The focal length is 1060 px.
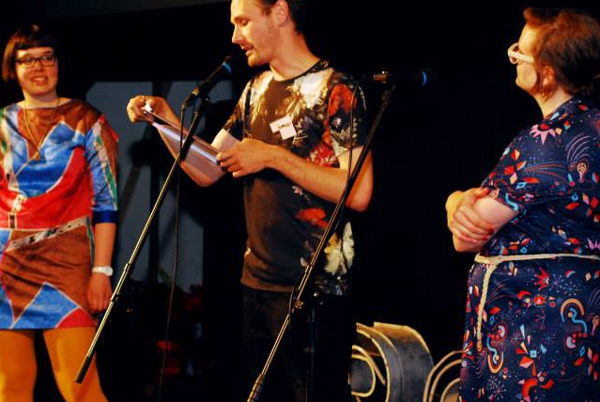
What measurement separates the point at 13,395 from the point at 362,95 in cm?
145

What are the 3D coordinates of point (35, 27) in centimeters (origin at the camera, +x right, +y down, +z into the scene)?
(-83, -54, 334)

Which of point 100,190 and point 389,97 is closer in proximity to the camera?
point 389,97

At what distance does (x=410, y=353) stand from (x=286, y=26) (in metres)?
1.50

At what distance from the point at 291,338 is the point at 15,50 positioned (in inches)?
52.6

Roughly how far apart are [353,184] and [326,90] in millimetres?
287

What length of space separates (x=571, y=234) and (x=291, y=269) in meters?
0.73

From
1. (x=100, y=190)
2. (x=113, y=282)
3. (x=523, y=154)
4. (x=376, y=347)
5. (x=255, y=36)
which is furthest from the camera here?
(x=113, y=282)

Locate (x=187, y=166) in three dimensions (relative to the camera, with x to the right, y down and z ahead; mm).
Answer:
(-311, -95, 2934)

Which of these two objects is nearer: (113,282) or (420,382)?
(420,382)

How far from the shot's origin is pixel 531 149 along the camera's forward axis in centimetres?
232

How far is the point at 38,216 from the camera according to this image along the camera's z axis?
326 cm

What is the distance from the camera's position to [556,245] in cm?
233

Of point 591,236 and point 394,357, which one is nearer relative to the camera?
point 591,236

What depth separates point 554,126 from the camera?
2325mm

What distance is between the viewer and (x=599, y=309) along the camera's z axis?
2.35 meters

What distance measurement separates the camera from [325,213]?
2.73m

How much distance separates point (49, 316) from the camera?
128 inches

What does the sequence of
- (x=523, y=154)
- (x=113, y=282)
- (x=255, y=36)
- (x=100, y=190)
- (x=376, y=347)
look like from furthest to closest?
1. (x=113, y=282)
2. (x=376, y=347)
3. (x=100, y=190)
4. (x=255, y=36)
5. (x=523, y=154)

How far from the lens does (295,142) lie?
9.06 feet

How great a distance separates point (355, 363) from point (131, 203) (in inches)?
67.6

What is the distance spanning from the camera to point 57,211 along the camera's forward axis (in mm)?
3282

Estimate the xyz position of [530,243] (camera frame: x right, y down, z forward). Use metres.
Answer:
(0.51, 0.10, 2.35)
